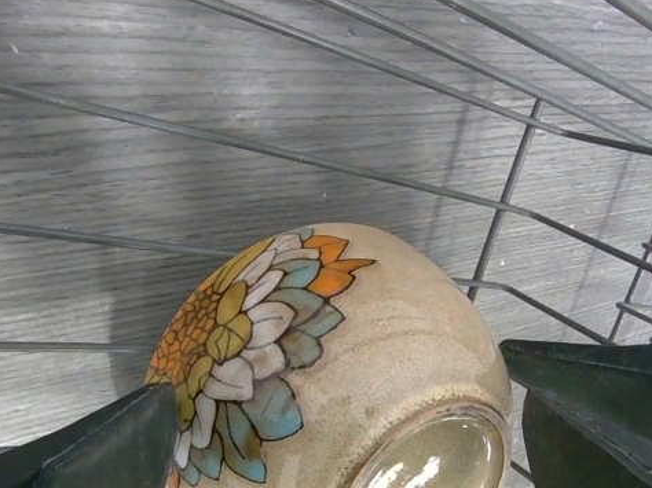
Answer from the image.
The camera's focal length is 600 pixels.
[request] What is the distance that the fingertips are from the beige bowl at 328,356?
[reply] roughly 0.9 in
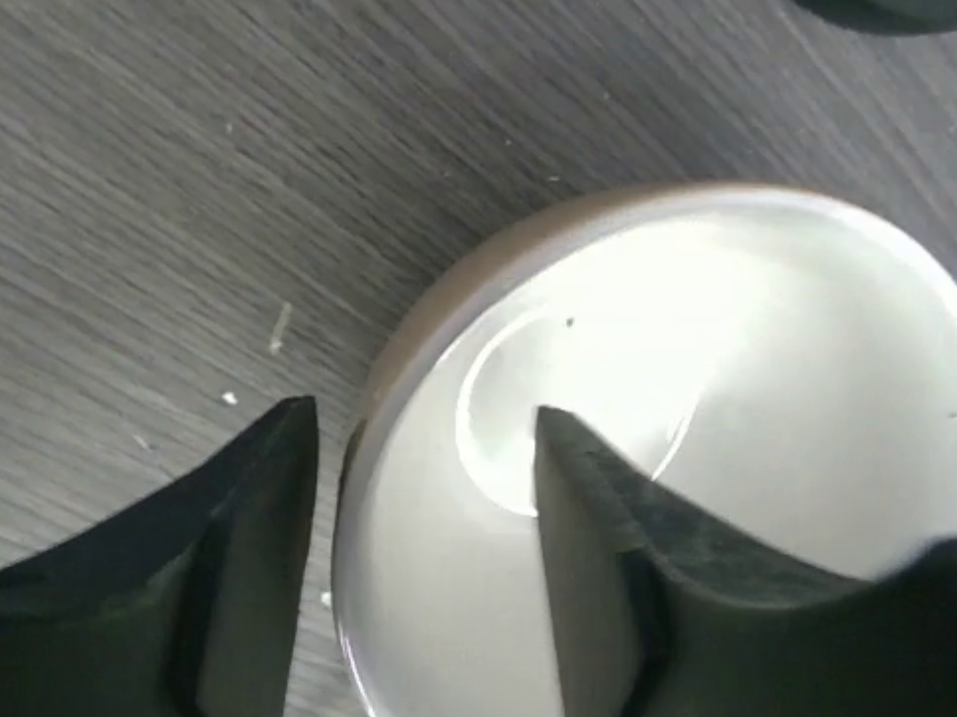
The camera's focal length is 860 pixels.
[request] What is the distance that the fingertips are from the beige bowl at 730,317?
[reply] roughly 2.5 in
